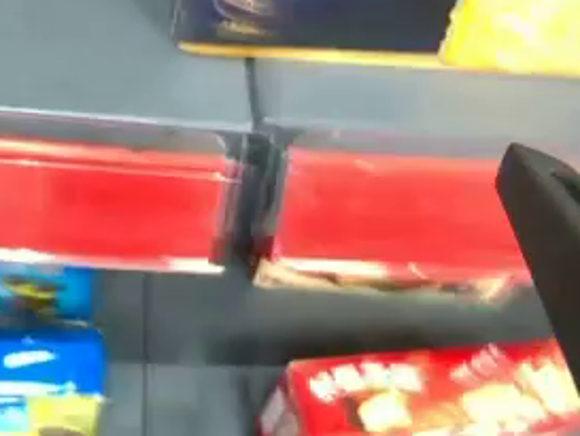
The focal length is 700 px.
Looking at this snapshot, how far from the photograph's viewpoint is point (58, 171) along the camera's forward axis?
7.83 inches

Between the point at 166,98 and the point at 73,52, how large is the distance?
0.035 meters

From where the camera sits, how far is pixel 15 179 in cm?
19.8

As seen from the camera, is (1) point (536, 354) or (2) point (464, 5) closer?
(2) point (464, 5)

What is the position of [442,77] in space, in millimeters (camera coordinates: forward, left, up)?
(237, -49, 47)

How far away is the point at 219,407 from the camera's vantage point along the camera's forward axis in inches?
21.98

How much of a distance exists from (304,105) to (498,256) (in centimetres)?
8.8

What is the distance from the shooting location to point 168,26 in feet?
0.748

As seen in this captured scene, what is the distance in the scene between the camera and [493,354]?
0.524m

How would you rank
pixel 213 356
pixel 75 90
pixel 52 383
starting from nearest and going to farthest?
pixel 75 90, pixel 52 383, pixel 213 356

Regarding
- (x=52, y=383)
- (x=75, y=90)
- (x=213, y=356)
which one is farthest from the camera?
(x=213, y=356)

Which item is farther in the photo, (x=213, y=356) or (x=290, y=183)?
(x=213, y=356)

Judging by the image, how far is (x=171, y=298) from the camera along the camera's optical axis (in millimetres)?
593

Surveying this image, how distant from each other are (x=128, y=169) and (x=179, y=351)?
0.395 meters

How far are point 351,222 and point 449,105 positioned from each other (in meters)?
0.048

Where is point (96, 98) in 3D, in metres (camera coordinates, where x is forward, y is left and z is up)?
(0.202, 0.058, 0.036)

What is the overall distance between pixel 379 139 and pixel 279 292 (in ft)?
1.365

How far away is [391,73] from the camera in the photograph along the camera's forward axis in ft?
0.762

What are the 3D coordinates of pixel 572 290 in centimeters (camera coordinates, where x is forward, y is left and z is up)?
(10.9, -4.1, -1.0)

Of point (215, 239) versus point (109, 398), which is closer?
point (215, 239)

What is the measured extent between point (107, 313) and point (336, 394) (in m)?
0.210

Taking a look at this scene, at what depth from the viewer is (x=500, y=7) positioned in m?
0.224

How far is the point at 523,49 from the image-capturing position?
239 millimetres
